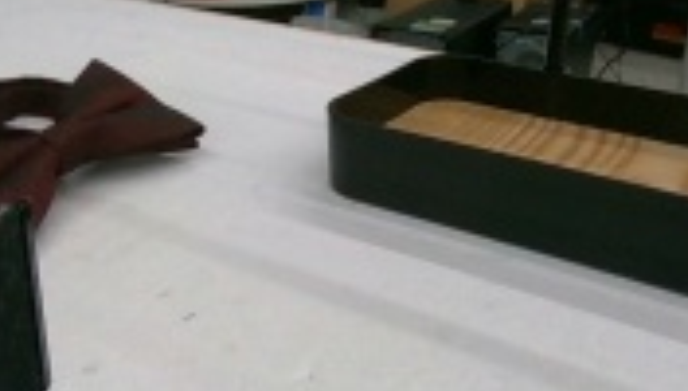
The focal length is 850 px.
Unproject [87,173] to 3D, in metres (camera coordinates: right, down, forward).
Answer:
(-0.099, -0.008, 0.326)

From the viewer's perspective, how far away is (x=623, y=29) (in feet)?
9.421

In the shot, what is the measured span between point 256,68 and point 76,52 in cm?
10.8

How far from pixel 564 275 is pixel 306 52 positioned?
10.19 inches

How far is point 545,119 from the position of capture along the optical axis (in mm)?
358

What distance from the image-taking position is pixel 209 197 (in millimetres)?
309

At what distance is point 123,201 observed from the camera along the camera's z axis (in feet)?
1.001

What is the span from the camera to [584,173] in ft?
0.845

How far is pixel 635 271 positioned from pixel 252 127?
181 millimetres

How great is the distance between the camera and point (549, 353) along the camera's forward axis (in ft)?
0.744

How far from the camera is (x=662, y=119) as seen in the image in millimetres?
336

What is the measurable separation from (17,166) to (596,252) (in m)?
0.189

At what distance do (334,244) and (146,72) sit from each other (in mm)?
210

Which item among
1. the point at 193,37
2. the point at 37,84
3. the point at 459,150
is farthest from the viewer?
the point at 193,37

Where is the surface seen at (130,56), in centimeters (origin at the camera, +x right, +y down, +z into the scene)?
(-12.0, -7.8, 47.4)

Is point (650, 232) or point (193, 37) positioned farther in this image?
point (193, 37)

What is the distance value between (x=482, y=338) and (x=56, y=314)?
0.120 m

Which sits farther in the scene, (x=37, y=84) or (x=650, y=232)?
(x=37, y=84)

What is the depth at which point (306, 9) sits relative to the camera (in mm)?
3037

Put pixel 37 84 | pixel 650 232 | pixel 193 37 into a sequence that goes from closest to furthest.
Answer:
pixel 650 232 → pixel 37 84 → pixel 193 37

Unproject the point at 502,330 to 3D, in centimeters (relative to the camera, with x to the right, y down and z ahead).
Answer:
(4.3, 3.7, 23.6)

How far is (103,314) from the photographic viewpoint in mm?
239
